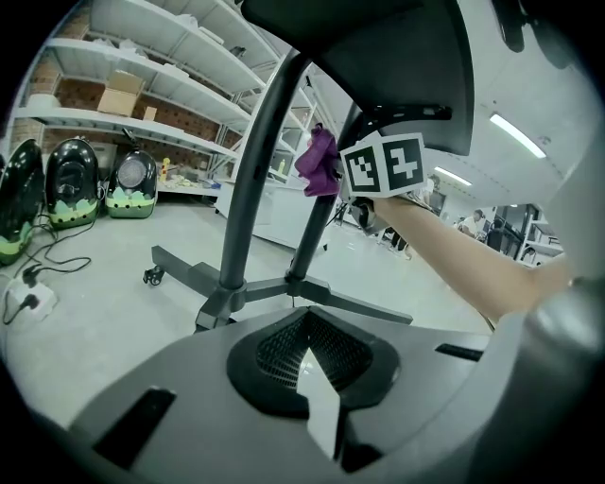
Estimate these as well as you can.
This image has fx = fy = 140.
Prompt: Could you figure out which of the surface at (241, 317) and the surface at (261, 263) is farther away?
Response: surface at (261, 263)

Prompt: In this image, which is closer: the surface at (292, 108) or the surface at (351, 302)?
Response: surface at (351, 302)

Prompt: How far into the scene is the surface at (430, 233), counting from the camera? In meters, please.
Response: 0.135

